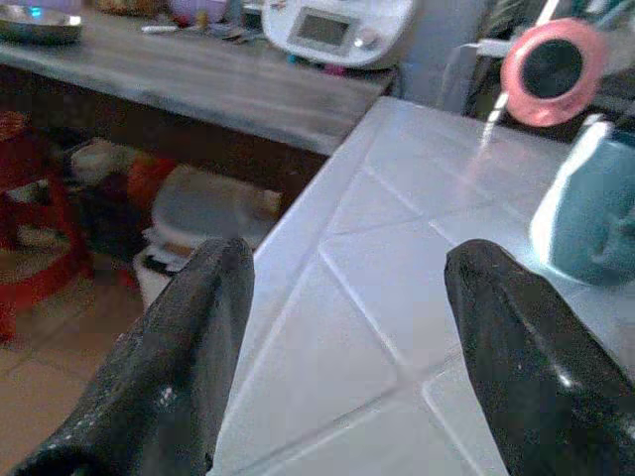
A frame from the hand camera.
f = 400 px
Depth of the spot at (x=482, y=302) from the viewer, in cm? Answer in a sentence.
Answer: The distance from the camera to the spot at (x=482, y=302) is 8.1 centimeters.
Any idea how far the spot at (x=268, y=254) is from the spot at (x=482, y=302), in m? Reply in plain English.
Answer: Straight-line distance, the spot at (x=268, y=254) to the spot at (x=482, y=302): 0.156 meters.
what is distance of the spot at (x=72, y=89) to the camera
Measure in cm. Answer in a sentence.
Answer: Measured from the camera, the spot at (x=72, y=89) is 51.6 centimeters away.
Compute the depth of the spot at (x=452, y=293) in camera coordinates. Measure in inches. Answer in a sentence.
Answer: Along the camera's viewing axis, the spot at (x=452, y=293) is 3.9 inches out.
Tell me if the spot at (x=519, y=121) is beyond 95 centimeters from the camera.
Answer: no
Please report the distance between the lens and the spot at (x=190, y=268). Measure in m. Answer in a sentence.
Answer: From where the picture was taken, the spot at (x=190, y=268) is about 0.081 meters away.
